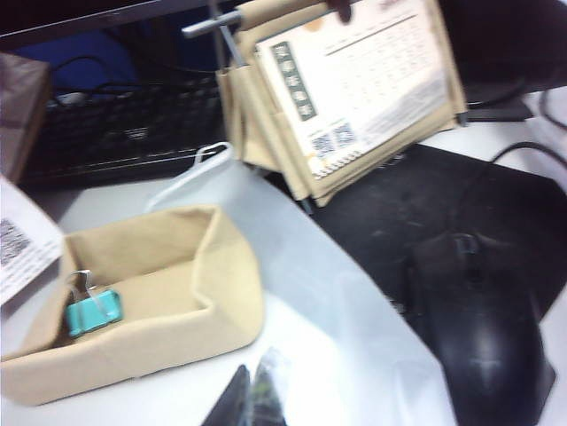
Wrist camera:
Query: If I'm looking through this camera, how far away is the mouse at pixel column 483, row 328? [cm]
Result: 18 centimeters
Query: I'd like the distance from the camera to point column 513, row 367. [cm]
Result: 17 centimeters
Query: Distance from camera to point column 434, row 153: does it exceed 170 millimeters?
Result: yes
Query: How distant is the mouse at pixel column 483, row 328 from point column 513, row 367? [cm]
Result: 2 centimeters
